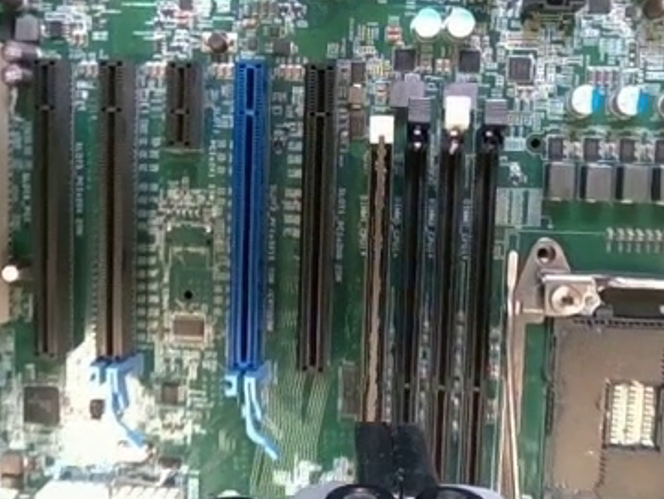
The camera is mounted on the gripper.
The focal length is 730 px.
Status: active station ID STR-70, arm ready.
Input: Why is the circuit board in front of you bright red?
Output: The circuit board isn't red; it is green.
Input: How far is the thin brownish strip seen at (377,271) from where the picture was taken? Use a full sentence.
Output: The camera sees the thin brownish strip seen at (377,271) at a depth of 214 mm.
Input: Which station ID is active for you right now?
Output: STR-70
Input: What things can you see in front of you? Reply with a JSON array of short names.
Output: ["green motherboard", "blue expansion slot", "black expansion slots", "memory slots", "processor socket", "blue latches", "capacitors", "dark gripper tips"]
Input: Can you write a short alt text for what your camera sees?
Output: A close-up of a green computer motherboard with long expansion and memory slots, and part of a processor socket at the right.
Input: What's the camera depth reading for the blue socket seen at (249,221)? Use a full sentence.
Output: The range from the camera to the blue socket seen at (249,221) is 213 mm.
